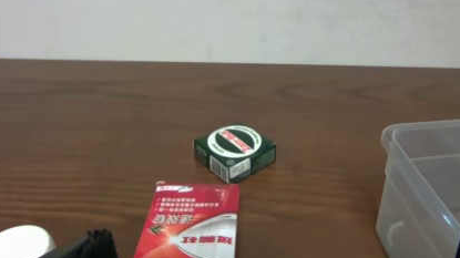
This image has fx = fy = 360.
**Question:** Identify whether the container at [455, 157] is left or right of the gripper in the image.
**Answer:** right

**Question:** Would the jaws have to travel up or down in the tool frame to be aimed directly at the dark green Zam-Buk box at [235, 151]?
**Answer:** down

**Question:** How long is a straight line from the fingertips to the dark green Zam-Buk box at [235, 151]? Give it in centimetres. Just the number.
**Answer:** 27.1

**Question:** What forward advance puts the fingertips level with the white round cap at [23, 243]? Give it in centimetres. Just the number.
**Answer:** 5.1

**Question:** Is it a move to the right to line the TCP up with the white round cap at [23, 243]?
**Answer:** No

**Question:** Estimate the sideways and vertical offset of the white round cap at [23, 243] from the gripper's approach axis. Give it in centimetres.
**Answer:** 11.8 to the left; 5.2 down

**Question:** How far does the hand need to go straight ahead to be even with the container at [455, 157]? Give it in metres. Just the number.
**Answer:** 0.193

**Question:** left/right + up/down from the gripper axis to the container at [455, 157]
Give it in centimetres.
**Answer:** 15.2 to the right; 9.5 down

